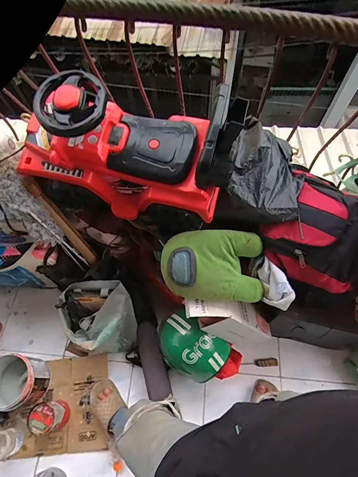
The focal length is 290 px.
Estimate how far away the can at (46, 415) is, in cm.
102.2
